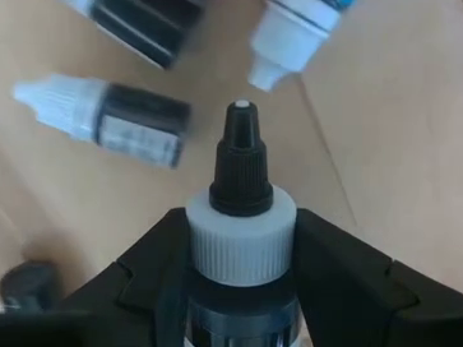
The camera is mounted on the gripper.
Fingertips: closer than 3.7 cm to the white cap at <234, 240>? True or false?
True.
